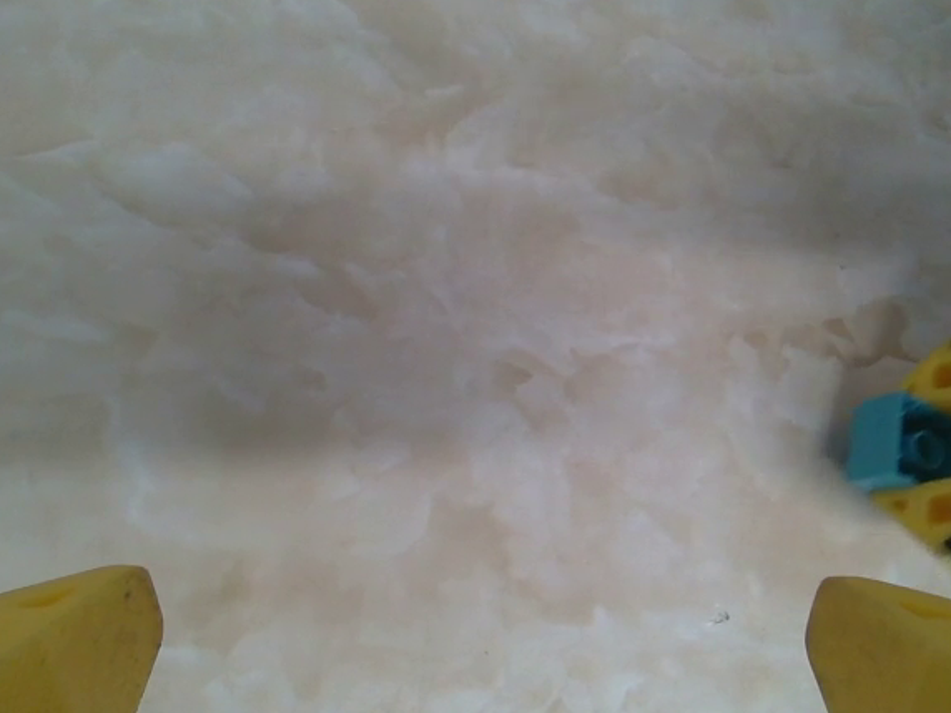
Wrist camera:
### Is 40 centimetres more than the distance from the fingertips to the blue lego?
yes

